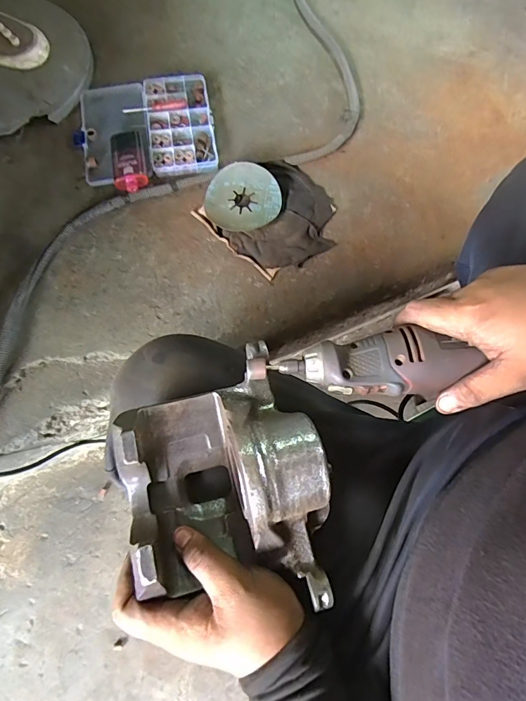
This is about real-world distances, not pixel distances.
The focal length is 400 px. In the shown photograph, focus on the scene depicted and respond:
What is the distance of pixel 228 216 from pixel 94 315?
0.761 ft

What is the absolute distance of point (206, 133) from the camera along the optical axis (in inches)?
24.09

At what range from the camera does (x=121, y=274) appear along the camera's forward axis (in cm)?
55.2

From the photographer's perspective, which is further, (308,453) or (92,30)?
(92,30)

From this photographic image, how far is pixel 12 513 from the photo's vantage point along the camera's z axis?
66.0 centimetres

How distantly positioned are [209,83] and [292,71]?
0.478ft

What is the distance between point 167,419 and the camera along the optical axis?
28.4cm

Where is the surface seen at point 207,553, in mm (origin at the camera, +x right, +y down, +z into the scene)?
(-35, 126, 245)

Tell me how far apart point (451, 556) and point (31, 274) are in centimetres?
56.8

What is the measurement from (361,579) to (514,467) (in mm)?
134

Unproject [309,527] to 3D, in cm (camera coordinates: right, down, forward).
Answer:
(3.1, 11.9, 26.5)

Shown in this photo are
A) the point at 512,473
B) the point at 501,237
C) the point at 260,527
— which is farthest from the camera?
the point at 501,237

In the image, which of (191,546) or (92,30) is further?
(92,30)

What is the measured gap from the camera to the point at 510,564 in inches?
5.65

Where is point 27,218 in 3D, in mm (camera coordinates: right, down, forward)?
(-340, -192, 572)

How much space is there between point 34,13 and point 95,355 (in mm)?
560

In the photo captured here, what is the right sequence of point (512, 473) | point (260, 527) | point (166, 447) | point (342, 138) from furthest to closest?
point (342, 138)
point (166, 447)
point (260, 527)
point (512, 473)

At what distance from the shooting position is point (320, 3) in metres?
0.720

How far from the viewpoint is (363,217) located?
0.597 meters

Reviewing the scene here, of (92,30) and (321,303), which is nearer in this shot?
(321,303)

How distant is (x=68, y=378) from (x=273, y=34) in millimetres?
676

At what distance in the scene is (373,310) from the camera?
59.1 centimetres

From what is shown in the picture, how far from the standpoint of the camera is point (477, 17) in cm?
71.7
